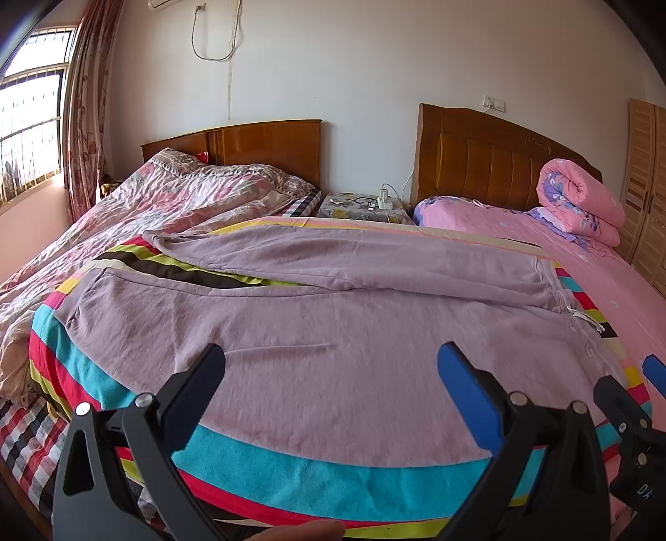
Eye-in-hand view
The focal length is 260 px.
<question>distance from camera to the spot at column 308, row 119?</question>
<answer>139 cm.</answer>
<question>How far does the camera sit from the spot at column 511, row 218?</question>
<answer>115 cm.</answer>
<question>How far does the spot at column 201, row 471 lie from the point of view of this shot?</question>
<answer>15 cm.</answer>
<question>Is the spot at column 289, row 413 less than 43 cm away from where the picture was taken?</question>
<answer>Yes.</answer>
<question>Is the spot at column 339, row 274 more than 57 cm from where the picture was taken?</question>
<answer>No.</answer>
